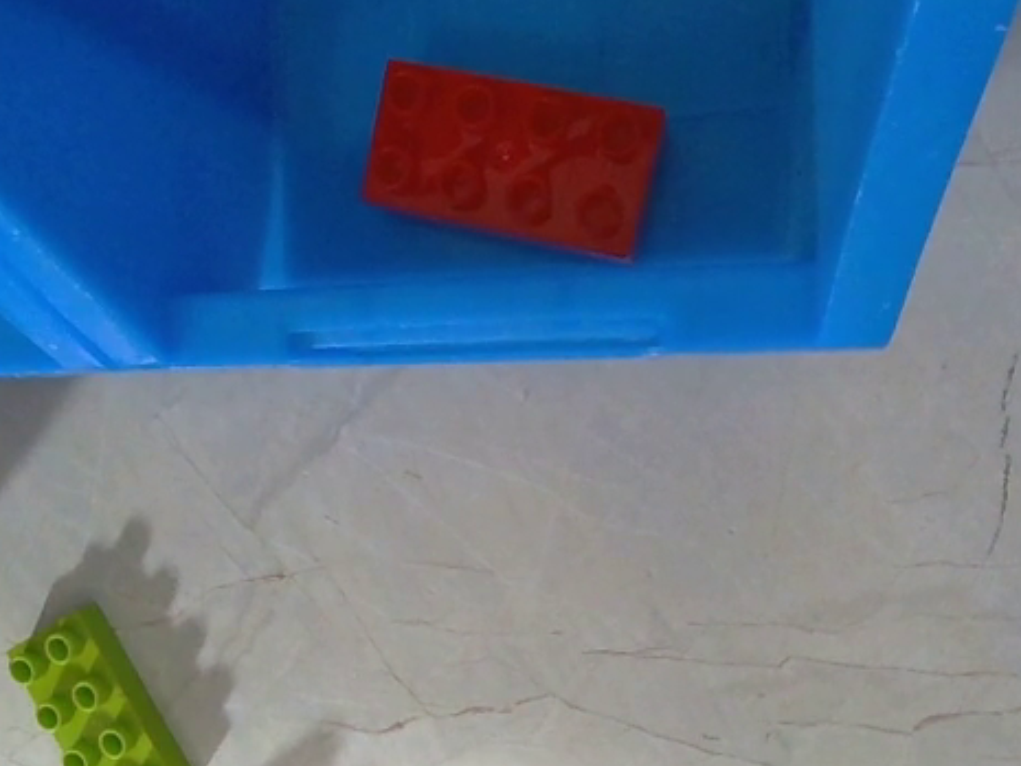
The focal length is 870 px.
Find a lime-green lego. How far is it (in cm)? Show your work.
Pixel: (71, 668)
Edges: (58, 740), (146, 690)
Apparent size = √((146 - 58)² + (740 - 690)²) = 101 px
True size ≈ 3.2 cm
Distance from the camera = focal length × true size / apparent size = 870 × 3.2 / 101 = 27.6 cm
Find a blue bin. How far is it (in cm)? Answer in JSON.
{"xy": [126, 159], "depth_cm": 16.4}
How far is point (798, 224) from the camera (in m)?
0.193
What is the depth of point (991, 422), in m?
0.195
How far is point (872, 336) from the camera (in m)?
0.145
